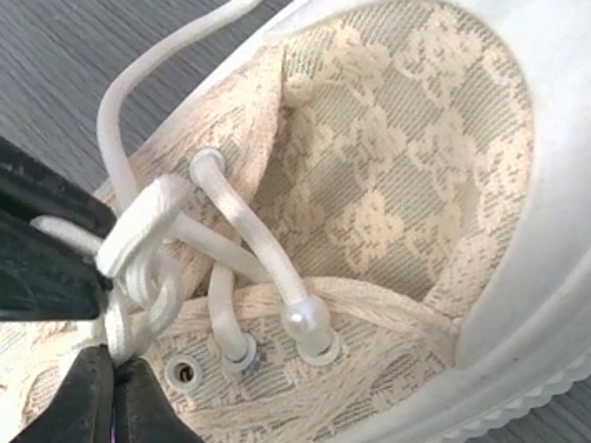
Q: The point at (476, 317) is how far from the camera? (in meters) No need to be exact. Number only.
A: 0.14
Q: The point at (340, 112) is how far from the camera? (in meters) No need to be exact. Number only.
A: 0.16
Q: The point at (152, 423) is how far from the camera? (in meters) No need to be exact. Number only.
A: 0.10
